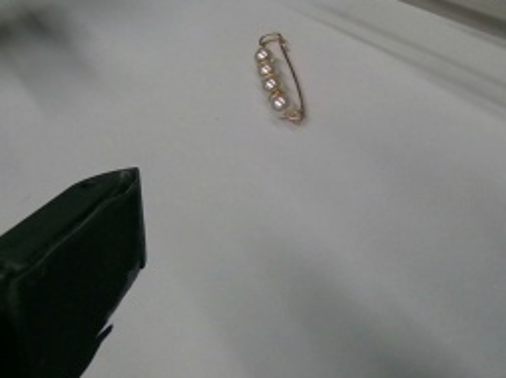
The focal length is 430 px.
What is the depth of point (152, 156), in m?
0.226
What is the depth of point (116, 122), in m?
0.250
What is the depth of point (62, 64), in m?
0.304
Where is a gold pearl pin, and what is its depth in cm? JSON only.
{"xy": [289, 108], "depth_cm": 22.3}
